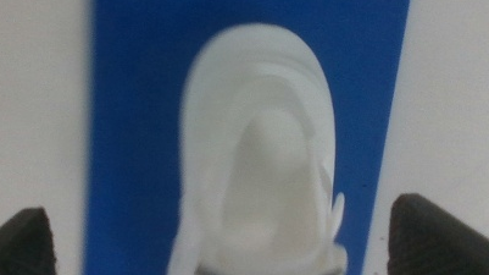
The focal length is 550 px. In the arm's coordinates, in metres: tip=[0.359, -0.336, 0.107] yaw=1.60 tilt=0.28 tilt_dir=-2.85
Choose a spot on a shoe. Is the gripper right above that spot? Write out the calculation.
Shoe: at (274, 182)
Where the gripper would land: (236, 172)
Error right in the picture ≈ 0.012 m
Error up in the picture ≈ -0.004 m
Picture right, in the arm's axes = (cos(yaw), sin(yaw)) = (cos(1.60), sin(1.60)) = (-0.029, 1.000)
Picture up, in the arm's axes = (-sin(yaw), cos(yaw)) = (-1.000, -0.029)
Move = error right · picture right + error up · picture up = 0.012 · (-0.029, 1.000) + (-0.004) · (-1.000, -0.029) = (0.004, 0.012) m
Goal = tip + move = (0.359, -0.336) + (0.004, 0.012) = (0.363, -0.324) m
Length of the move = √(0.004² + 0.012²) = 0.013 m
Lined up (within 0.02 m)? 0.013 < 0.02, so yes
